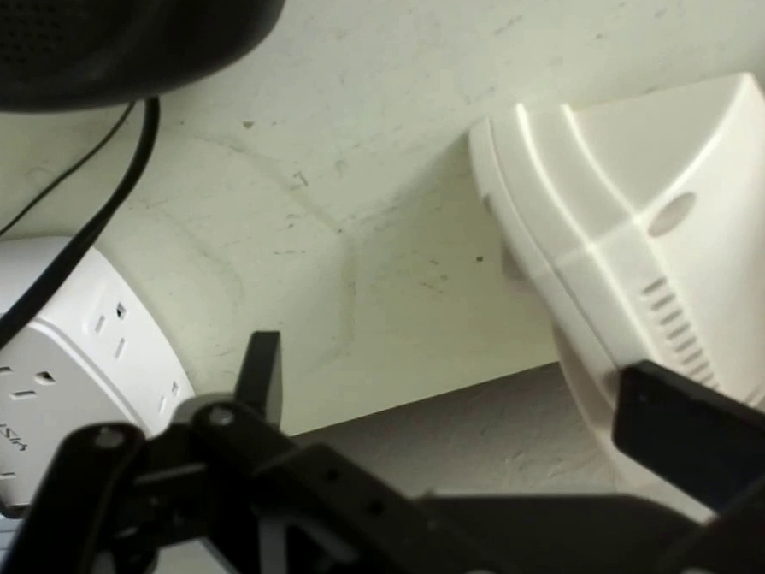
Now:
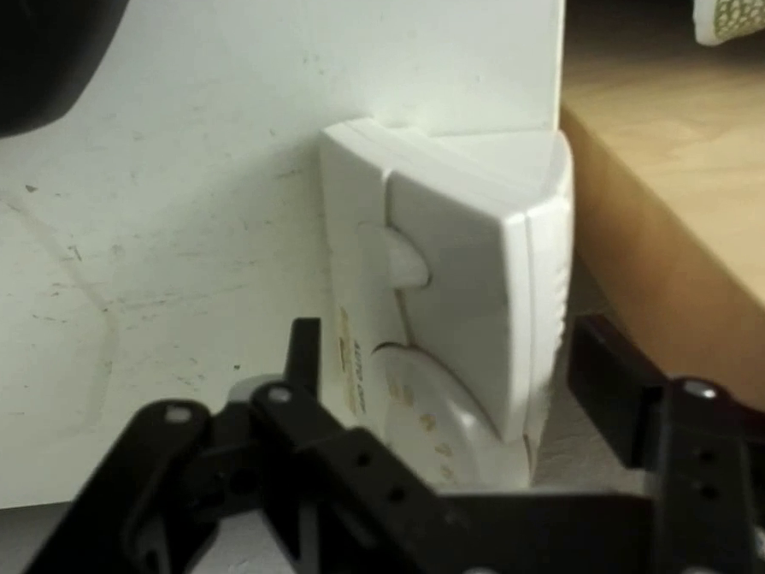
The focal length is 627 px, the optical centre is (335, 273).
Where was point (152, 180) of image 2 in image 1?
[362, 78]
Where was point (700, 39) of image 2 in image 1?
out of view
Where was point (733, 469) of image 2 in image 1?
on the gripper
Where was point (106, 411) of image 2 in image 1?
[358, 330]
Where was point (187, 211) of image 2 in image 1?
[403, 103]
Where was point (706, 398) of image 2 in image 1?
on the gripper
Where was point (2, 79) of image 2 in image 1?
out of view
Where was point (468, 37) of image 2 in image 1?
out of view
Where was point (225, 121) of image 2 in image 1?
out of view
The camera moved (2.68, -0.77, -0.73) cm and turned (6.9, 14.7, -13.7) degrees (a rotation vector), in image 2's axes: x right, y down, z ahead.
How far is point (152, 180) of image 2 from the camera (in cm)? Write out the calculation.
Same point in image 1: (362, 78)
Lens distortion: small
With the camera's turn undone = (362, 78) rotated by (-6.9, -14.7, 13.7) degrees = (238, 148)
Disparity in x = 238 - 152 = 86 px
Pixels from centre = 238 - 335 = -97 px
Depth = (focal length * move right - pixels from centre * move ahead) / disparity = (627 * 2.68 - (-97) * (-0.73)) / 86 = (1680.36 - 70.81) / 86 = 1609.55 / 86 = 18.7 cm
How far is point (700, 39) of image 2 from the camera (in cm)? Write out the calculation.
Same point in image 1: out of view, so can't triangulate
Depth by eye ~ 24.0 cm
